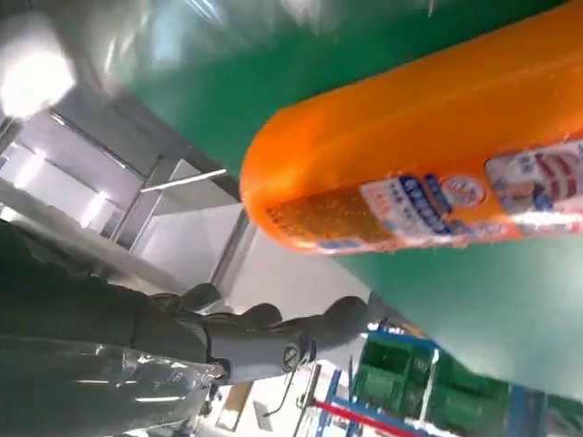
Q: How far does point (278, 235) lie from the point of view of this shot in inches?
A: 8.8 in.
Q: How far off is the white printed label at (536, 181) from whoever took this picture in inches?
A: 5.2 in.
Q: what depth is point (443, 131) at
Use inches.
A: 5.4 in.
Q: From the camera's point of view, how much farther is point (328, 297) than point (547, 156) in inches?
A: 50.9 in.
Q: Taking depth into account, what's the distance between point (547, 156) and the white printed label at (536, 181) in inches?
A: 0.4 in.
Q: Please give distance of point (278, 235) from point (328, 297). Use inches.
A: 48.4 in.
